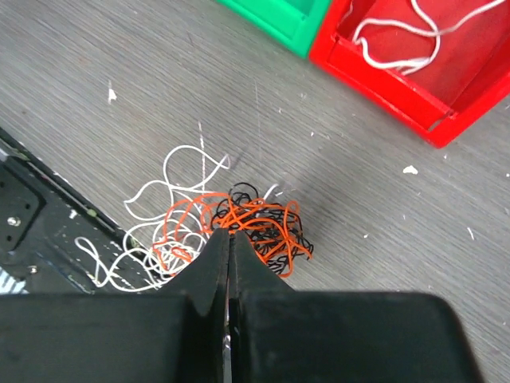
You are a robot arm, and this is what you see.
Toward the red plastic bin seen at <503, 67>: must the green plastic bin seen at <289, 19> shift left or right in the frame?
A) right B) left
A

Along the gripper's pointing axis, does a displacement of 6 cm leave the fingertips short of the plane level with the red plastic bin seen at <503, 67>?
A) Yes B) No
A

